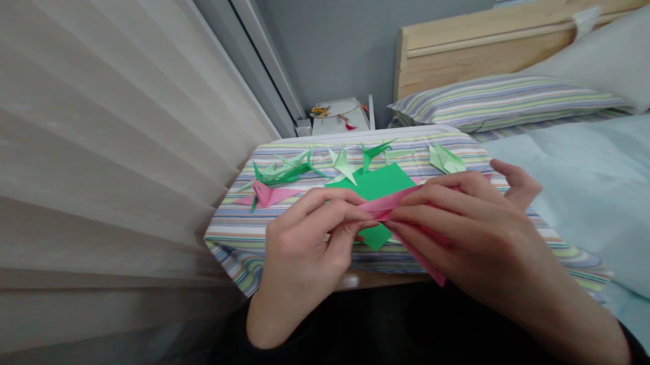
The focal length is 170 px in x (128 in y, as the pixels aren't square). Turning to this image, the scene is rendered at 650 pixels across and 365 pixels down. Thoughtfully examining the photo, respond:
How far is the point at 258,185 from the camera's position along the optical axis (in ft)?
1.031

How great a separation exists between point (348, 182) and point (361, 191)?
0.034 m

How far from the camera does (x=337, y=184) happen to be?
0.314 metres

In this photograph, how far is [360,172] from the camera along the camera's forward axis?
323 millimetres

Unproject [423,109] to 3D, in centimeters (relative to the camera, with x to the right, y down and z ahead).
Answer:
(37.7, -37.1, 63.0)

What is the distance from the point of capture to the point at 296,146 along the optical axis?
431mm

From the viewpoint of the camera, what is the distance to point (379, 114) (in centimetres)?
110.2

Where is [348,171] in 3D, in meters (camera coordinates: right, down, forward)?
(0.045, -0.028, 0.326)

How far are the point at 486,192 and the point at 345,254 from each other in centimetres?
11.8

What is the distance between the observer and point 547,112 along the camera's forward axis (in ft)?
1.761

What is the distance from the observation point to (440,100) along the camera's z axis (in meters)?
0.588

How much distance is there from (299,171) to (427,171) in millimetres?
239

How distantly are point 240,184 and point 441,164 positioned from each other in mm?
388

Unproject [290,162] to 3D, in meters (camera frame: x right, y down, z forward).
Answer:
(-0.067, -0.053, 0.356)

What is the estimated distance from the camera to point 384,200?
148mm

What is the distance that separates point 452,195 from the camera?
4.37 inches

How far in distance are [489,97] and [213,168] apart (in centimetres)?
89.2

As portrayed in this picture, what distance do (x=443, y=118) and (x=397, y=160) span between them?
0.395 meters
